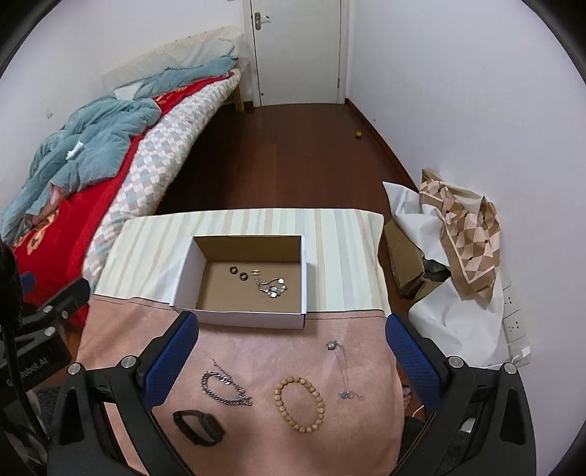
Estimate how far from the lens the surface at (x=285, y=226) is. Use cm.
Maybe 43.4 cm.
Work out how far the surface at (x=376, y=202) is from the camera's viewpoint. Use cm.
I'd say 111.7 cm.
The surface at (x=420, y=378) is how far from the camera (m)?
0.067 m from the camera.
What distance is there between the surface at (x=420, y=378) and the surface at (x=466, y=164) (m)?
Roughly 0.920 m in a straight line.
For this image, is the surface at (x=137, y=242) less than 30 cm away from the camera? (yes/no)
no
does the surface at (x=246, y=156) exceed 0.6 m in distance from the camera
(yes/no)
yes
